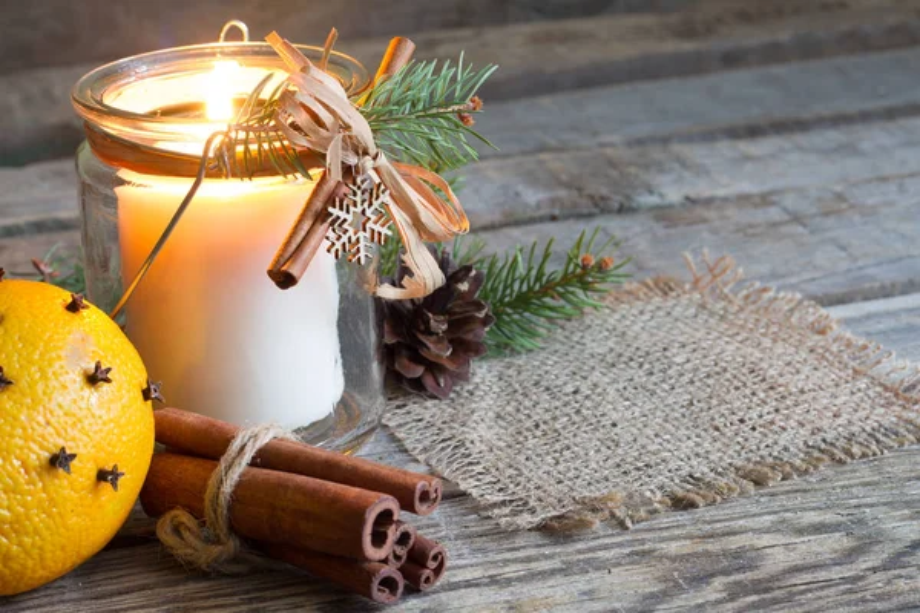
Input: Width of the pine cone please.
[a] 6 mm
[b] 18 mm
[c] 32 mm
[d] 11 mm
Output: [c] 32 mm
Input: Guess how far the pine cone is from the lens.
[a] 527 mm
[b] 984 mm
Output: [a] 527 mm
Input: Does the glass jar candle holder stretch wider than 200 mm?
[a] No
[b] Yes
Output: [a] No
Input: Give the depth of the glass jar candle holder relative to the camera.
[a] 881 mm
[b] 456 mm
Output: [b] 456 mm
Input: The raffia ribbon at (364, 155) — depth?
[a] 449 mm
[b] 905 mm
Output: [a] 449 mm
